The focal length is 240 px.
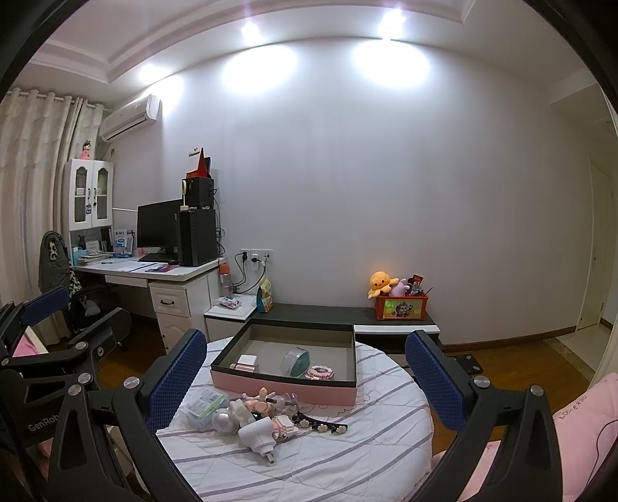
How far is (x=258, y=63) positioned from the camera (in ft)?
4.573

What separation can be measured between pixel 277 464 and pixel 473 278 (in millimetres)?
1780

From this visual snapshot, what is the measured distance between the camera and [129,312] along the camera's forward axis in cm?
208.3

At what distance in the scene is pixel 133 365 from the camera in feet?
4.420

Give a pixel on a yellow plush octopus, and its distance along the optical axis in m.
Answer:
(381, 283), 1.411 m

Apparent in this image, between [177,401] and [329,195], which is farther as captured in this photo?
[329,195]

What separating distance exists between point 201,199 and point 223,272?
1.708 ft

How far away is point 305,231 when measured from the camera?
1.589 metres

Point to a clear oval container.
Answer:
(296,361)

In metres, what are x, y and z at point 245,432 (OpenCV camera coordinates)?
(-0.084, 0.239, 0.270)

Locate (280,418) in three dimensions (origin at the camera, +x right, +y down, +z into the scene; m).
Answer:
(-0.037, 0.243, 0.318)

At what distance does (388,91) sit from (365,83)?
0.588 ft

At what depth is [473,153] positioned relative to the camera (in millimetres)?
1281

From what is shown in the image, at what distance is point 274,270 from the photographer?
1.677 metres

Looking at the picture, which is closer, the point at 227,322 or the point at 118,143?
the point at 227,322

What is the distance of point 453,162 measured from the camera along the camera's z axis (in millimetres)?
1329

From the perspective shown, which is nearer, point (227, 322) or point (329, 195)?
point (227, 322)

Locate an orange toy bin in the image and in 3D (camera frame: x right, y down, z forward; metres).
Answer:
[402, 307], at (0.608, 0.266, 1.369)

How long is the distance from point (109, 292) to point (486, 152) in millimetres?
3279

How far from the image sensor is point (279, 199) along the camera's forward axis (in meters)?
1.577

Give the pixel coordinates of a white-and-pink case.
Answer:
[246,362]
